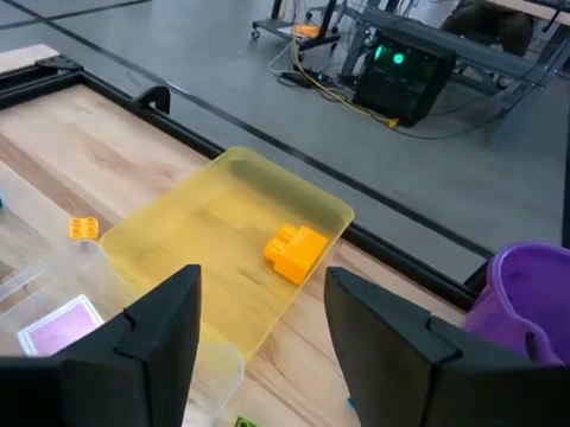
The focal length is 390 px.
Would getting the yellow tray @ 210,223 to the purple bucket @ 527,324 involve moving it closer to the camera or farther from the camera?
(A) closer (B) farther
(A)

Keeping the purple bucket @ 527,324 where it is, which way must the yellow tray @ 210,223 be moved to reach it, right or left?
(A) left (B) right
(B)

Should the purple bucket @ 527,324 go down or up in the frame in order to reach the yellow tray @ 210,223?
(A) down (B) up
(B)

